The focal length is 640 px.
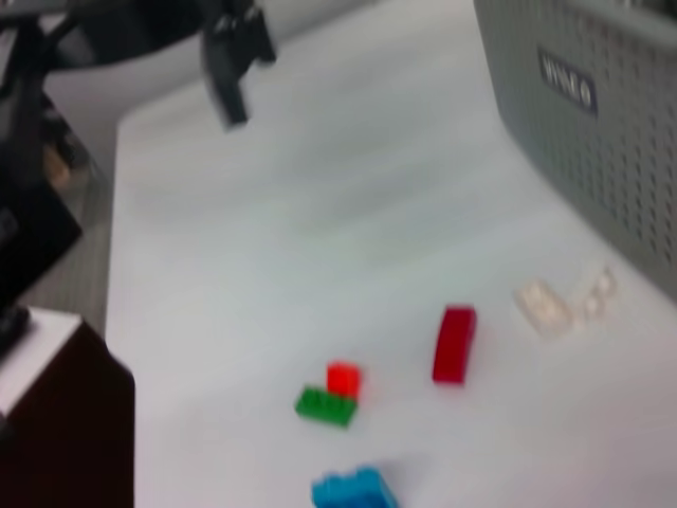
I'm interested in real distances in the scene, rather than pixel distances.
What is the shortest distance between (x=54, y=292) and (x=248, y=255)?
1.657m

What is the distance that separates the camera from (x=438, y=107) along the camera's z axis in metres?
0.521

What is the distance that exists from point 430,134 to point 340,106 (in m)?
0.115

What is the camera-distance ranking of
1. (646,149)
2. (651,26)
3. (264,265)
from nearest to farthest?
1. (651,26)
2. (646,149)
3. (264,265)

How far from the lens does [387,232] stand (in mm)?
434

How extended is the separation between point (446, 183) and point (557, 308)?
0.143 m

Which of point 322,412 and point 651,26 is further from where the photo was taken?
point 322,412

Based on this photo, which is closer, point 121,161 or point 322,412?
point 322,412

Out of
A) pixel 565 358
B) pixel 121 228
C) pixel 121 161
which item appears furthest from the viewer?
pixel 121 161

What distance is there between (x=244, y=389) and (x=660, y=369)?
0.222 meters

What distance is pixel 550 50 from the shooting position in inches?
12.45

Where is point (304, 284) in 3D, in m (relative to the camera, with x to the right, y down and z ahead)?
(-0.027, 0.018, 0.427)

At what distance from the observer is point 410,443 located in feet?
1.041

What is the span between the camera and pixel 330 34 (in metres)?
0.703

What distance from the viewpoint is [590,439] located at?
0.945 ft

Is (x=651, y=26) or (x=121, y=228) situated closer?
(x=651, y=26)

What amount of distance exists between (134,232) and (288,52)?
0.282 meters

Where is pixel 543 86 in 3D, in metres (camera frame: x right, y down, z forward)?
(0.106, -0.092, 0.347)

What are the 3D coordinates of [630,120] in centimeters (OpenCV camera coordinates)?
(12.0, -5.8, 27.2)

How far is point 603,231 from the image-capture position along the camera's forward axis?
0.359 meters

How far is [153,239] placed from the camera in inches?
20.88

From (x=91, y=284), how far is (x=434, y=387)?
5.724 feet

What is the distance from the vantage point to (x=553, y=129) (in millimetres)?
357
